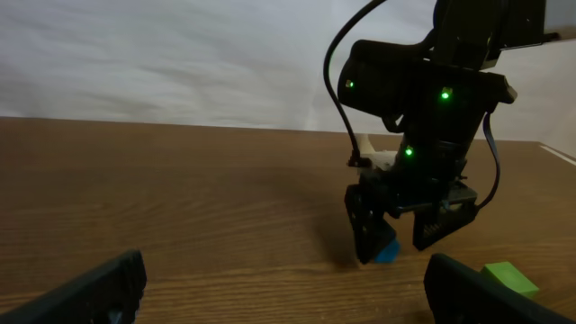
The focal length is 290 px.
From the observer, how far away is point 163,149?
1.682 ft

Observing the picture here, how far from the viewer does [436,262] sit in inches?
3.45

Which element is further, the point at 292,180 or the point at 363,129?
the point at 363,129

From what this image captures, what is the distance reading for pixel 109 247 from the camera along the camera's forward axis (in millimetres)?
313

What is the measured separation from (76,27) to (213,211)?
0.400 metres

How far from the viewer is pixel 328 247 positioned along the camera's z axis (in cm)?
36.6

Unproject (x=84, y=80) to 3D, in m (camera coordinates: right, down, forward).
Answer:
(-0.361, -0.151, 0.530)

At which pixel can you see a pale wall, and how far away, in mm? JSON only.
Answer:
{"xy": [180, 54], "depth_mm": 548}

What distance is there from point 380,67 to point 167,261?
28.5 cm

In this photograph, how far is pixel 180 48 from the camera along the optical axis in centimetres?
54.2

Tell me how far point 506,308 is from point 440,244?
1.285 ft

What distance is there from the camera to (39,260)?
28.7 centimetres

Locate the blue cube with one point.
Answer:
[387, 250]

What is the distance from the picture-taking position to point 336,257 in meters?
0.351

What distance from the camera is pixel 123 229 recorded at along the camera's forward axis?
1.113 ft

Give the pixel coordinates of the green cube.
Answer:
(509,276)

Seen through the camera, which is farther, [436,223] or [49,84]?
[49,84]

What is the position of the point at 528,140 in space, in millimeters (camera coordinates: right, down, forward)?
(771, -68, 900)

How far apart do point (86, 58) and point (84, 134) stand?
0.134 metres

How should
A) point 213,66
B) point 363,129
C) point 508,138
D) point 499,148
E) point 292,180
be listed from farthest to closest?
point 508,138
point 499,148
point 363,129
point 213,66
point 292,180
